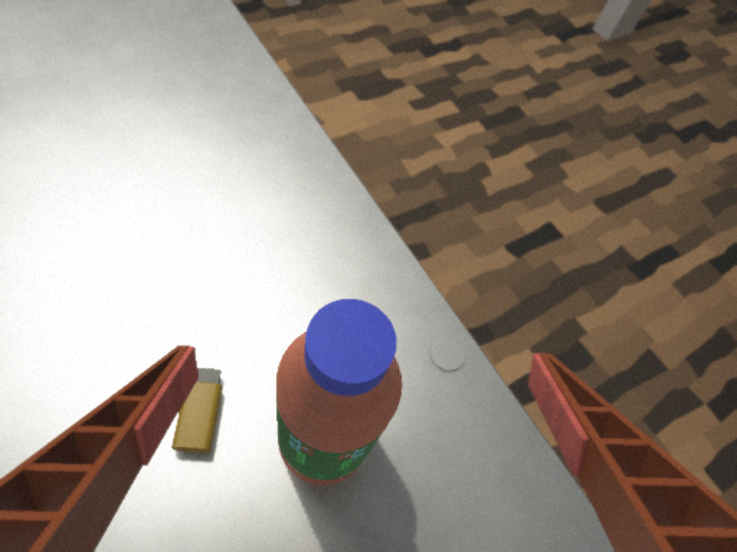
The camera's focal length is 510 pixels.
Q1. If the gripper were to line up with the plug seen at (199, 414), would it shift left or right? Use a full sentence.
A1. To line up with the plug seen at (199, 414), the gripper must shift left.

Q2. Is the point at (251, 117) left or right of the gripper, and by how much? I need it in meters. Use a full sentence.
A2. To line the gripper up with the point at (251, 117), it needs to move 0.09 meters to the left.

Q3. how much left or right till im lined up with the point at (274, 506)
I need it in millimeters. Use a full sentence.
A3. The sideways correction needed to align the end effector with the point at (274, 506) is 47 millimeters to the left.

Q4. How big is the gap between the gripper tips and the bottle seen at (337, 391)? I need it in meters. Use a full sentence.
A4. Measured at the fingertips, my distance to the bottle seen at (337, 391) is 0.02 meters.

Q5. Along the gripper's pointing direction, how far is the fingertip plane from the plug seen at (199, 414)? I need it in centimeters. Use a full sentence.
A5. Only counting the approach direction, the plug seen at (199, 414) is forward of the fingertip plane by 9 centimeters.

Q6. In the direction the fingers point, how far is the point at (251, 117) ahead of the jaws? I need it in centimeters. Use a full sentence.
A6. The approach depth from the fingertips to the point at (251, 117) is about 28 centimeters.

